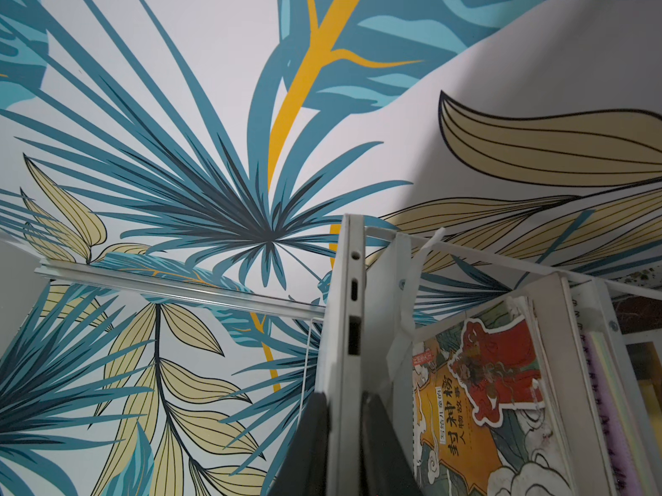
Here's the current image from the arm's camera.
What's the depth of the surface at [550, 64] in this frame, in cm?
16.9 cm
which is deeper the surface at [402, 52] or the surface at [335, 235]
The surface at [335, 235]
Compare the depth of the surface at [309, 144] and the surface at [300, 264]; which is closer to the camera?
The surface at [309, 144]
